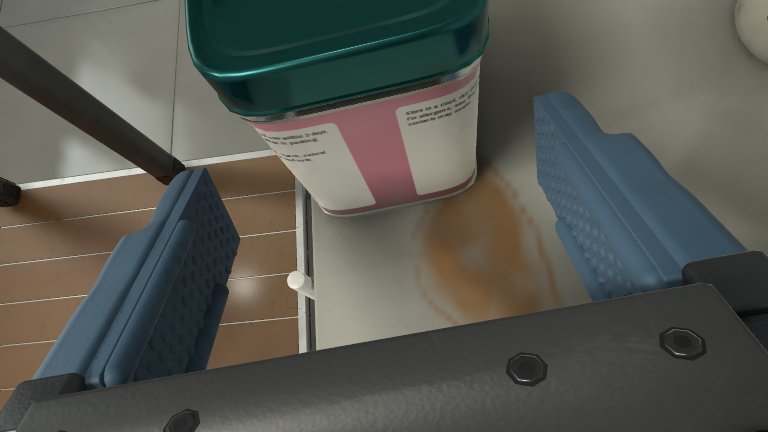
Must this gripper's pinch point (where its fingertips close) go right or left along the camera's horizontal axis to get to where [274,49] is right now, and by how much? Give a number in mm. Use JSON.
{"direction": "left", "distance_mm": 24}

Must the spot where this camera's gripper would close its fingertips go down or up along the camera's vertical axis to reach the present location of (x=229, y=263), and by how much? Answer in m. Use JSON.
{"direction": "down", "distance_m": 0.027}

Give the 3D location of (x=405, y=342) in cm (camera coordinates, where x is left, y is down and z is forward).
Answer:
(-0.3, 1.7, 6.7)

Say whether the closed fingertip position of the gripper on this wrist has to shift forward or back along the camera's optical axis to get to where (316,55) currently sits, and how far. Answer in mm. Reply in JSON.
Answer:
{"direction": "back", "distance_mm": 34}

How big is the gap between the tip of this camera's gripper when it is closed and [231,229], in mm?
48

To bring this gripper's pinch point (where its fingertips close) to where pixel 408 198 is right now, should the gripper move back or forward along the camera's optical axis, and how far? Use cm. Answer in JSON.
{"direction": "forward", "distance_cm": 6.5}

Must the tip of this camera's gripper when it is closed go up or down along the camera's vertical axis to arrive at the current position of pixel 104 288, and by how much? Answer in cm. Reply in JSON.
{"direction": "down", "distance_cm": 2.8}

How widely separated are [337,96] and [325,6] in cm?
2.2

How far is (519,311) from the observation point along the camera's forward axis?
0.206m

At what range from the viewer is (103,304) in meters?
0.104

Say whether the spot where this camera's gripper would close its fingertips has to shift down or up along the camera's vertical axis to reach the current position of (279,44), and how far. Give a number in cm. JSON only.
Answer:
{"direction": "up", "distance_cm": 2.8}

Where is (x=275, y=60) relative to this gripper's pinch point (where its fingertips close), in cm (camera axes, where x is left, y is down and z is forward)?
(2.3, -2.4, -3.3)

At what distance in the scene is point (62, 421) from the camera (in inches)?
2.71

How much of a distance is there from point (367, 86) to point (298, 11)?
2.5 centimetres

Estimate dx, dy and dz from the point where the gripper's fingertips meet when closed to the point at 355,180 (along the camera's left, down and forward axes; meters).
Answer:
(0.008, 0.000, 0.038)

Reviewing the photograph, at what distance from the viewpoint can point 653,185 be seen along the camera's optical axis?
9.7 centimetres

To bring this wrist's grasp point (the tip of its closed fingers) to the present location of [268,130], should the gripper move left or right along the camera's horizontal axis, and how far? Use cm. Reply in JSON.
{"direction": "left", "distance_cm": 3.1}

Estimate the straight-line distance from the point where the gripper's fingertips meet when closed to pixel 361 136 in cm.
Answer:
1.4

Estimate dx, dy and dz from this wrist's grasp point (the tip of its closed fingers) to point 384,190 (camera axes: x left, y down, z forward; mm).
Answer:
(-3, 3, 52)

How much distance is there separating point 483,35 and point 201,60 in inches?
2.75
